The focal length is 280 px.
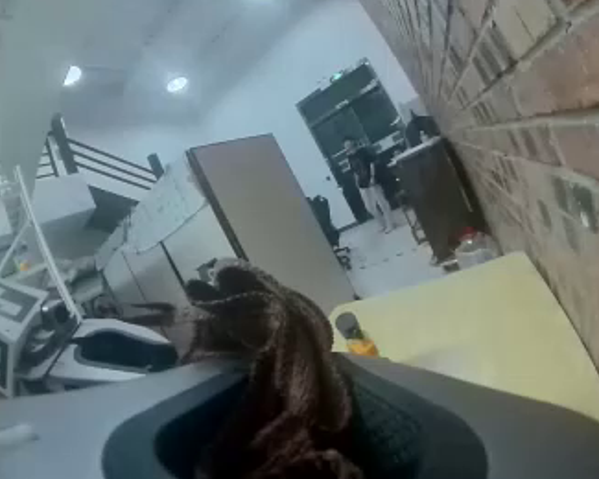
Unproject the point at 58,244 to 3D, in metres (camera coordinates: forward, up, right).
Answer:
(3.682, -0.143, -3.886)

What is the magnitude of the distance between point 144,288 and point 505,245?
131.25 inches

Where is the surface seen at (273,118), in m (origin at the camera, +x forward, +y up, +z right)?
(5.328, 2.453, -0.531)

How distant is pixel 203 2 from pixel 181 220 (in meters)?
4.758

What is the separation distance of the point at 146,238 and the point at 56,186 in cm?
242.9

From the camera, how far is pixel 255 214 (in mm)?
2087

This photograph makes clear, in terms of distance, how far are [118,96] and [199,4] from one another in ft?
8.454

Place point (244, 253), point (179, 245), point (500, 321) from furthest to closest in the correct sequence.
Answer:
1. point (179, 245)
2. point (244, 253)
3. point (500, 321)

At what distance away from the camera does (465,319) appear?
0.549m

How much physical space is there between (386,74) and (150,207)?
14.306 feet

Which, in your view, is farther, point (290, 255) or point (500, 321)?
point (290, 255)

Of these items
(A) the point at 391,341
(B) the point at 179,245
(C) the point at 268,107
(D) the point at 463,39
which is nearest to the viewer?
(D) the point at 463,39

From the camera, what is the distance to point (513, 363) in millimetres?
374

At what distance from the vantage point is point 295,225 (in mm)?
2357

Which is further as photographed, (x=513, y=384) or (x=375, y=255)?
(x=375, y=255)

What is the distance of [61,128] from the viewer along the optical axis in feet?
11.892

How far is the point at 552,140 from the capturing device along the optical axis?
0.712 feet

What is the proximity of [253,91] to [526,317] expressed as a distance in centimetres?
596.3

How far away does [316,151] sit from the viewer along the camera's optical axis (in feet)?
17.353

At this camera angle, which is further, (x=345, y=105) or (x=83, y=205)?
(x=345, y=105)

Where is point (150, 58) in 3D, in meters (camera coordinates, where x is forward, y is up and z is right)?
(4.649, 3.692, -3.109)

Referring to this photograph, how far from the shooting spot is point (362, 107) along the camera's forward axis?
189.19 inches

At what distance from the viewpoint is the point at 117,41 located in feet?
12.685
